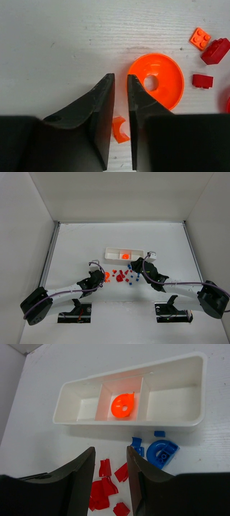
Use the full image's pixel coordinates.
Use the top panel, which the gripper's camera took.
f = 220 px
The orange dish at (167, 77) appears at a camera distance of 7 inches.
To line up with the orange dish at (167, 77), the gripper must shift right.
